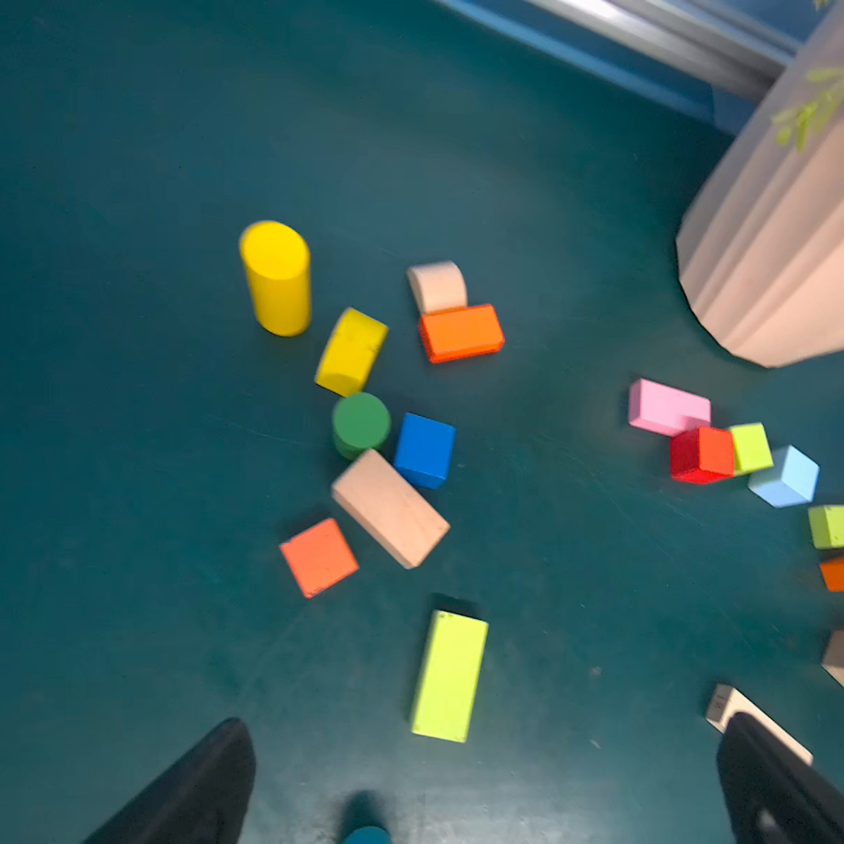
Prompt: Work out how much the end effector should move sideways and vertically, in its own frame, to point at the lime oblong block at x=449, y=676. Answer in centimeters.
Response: Move 1.9 centimeters left and 12.5 centimeters down.

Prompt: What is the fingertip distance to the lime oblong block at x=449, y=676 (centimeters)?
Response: I estimate 17.2 centimeters.

